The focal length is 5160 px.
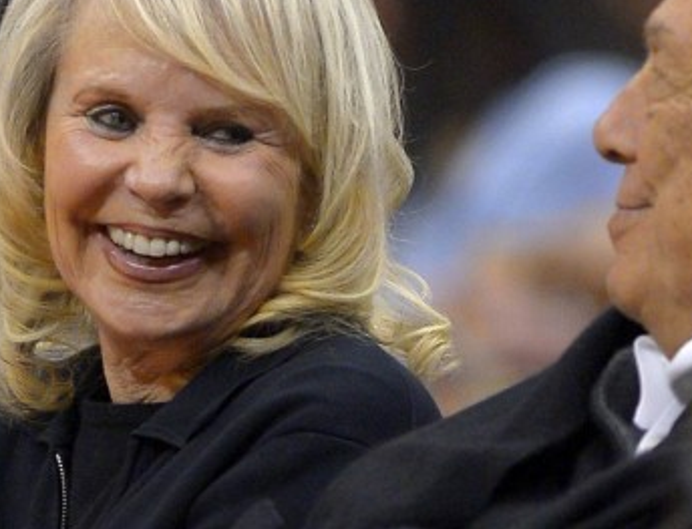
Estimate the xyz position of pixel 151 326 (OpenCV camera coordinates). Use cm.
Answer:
(-21, 7, 551)

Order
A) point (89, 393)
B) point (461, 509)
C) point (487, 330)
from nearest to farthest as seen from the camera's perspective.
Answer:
point (461, 509)
point (89, 393)
point (487, 330)

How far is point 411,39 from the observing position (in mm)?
8291

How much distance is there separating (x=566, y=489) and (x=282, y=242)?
784 mm

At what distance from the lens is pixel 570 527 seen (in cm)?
445

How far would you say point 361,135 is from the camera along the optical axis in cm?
554

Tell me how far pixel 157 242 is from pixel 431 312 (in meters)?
0.59

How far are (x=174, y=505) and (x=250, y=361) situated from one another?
1.21 feet

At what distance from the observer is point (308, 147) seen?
5.51m

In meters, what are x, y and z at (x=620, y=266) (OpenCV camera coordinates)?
(0.26, 0.00, 4.89)

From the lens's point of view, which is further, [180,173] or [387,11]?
[387,11]

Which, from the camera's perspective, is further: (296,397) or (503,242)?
(503,242)

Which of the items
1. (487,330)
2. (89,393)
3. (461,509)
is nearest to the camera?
(461,509)

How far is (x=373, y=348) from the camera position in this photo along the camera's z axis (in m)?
5.51

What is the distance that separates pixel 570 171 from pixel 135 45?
7.00 feet

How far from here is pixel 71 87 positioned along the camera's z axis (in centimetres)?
557

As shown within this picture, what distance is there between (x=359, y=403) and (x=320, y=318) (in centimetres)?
29

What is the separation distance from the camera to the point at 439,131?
8.22 metres

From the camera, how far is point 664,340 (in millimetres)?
4803

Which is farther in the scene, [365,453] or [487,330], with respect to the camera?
[487,330]

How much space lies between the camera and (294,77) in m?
5.42

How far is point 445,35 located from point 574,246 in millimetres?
1215

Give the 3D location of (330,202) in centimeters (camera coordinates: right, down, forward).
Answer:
(-2, -7, 555)
